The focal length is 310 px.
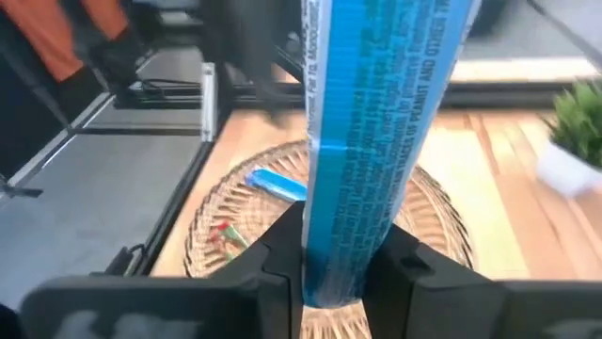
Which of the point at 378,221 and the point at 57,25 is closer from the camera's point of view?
the point at 378,221

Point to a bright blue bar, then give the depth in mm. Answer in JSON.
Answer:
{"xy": [376, 122], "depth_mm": 56}

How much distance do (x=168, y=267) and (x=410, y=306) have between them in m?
0.413

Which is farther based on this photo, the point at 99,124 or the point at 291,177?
the point at 99,124

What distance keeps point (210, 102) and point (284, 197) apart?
0.891 ft

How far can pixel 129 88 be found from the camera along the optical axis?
2.253 feet

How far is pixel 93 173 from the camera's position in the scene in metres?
1.771

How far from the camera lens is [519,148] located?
0.501m

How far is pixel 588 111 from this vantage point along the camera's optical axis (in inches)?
14.04

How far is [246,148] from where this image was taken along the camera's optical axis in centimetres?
57.4

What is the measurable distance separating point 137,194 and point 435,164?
1559 mm

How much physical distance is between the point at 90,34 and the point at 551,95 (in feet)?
2.947

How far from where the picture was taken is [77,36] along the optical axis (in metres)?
0.592

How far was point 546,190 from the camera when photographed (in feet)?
1.433

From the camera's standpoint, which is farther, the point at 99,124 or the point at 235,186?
the point at 99,124

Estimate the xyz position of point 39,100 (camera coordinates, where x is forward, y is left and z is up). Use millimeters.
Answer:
(1907, 1638, 431)

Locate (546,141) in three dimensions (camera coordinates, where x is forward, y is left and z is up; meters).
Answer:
(0.416, -0.341, 0.037)

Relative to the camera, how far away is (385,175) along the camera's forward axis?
0.063 m
